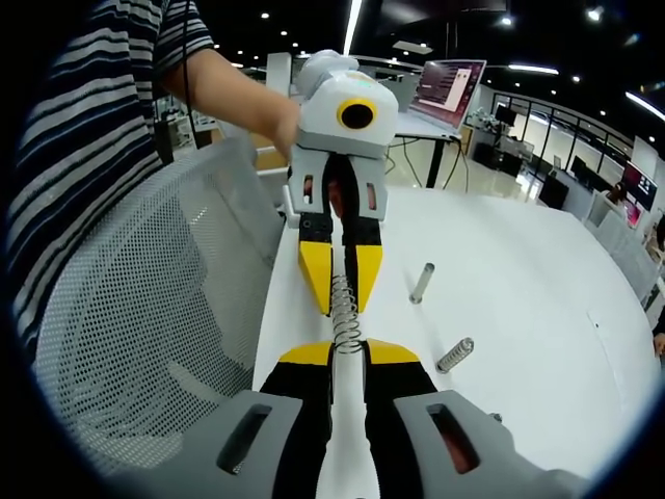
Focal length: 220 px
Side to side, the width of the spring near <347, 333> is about 16 millimetres.
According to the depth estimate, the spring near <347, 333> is 126 millimetres from the camera.
